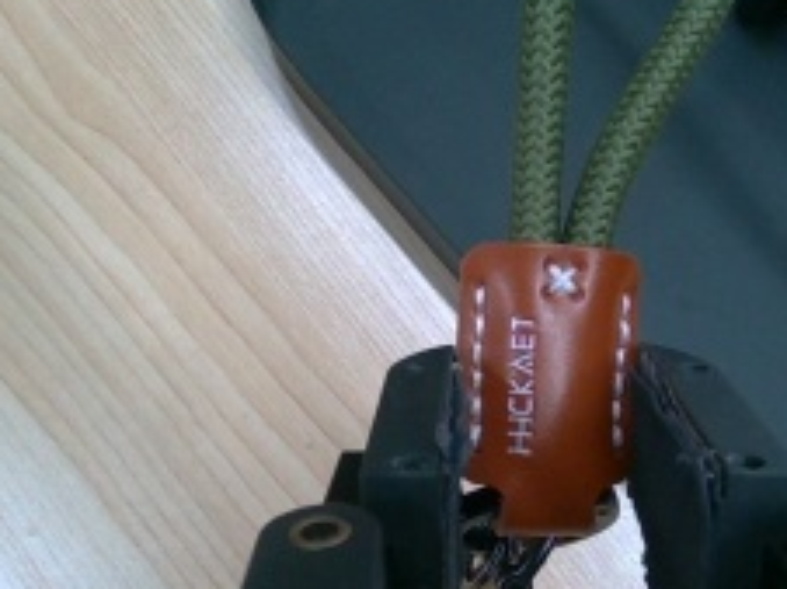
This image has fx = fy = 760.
(1) Can you estimate how wide the brown leather tag actually is, in meters?
Solution: About 0.02 m.
(2) camera to the brown leather tag distance pls
I need it in meters.
Solution: About 0.08 m.
(3) Whats the length of the brown leather tag
I need it in meters.
Solution: About 0.03 m.
